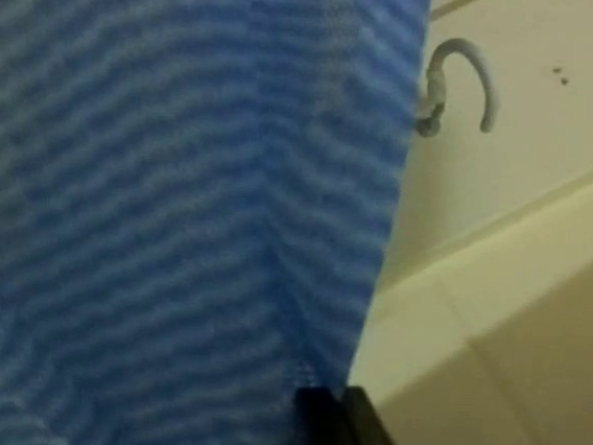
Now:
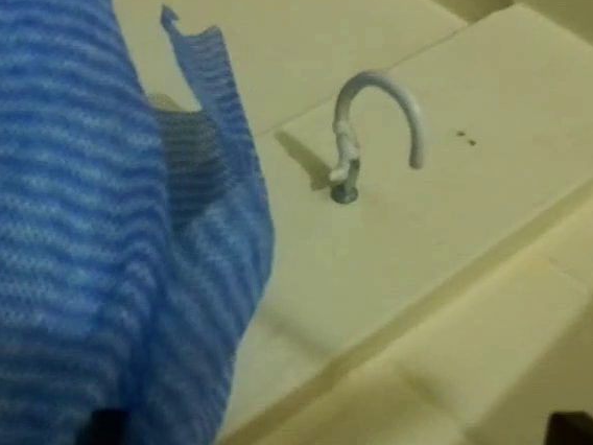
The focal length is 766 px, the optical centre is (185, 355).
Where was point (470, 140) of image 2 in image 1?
[563, 79]
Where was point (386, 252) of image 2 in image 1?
[450, 186]
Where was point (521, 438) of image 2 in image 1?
[518, 359]
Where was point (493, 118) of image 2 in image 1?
out of view
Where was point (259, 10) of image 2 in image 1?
out of view
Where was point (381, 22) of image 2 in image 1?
out of view
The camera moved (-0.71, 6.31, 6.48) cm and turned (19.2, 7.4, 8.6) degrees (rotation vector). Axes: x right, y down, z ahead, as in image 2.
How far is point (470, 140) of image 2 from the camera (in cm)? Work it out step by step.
Match in image 1: (563, 79)
Lens distortion: small
Corrected for the turn = (563, 79) rotated by (-19.2, -7.4, -8.6) degrees = (405, 313)
Disparity in y = 313 − 140 = 173 px
Pixels from centre = 313 − 355 = -42 px
Depth = (focal length × move down − pixels from centre × move ahead) ÷ disparity = (766 × 6.31 − (-42) × 6.48) ÷ 173 = (4833.46 − (-272.16)) ÷ 173 = 5105.62 ÷ 173 = 29.5 cm
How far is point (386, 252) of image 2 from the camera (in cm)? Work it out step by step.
Match in image 1: (450, 186)
Lens distortion: small
Corrected for the turn = (450, 186) rotated by (-19.2, -7.4, -8.6) degrees = (331, 418)
Disparity in y = 418 − 252 = 166 px
Pixels from centre = 418 − 355 = 63 px
Depth = (focal length × move down − pixels from centre × move ahead) ÷ disparity = (766 × 6.31 − 63 × 6.48) ÷ 166 = (4833.46 − 408.24) ÷ 166 = 4425.22 ÷ 166 = 26.7 cm
